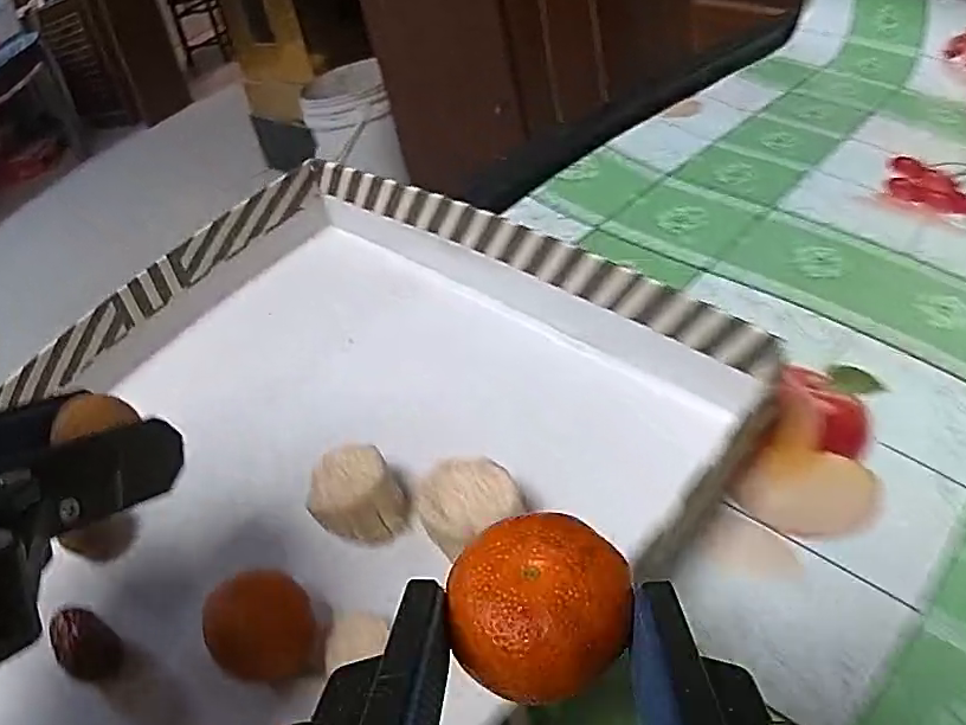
Q1. What's the orange near <535, 591>'s width? Answer in cm. A rough figure will do.
A1. 3 centimeters.

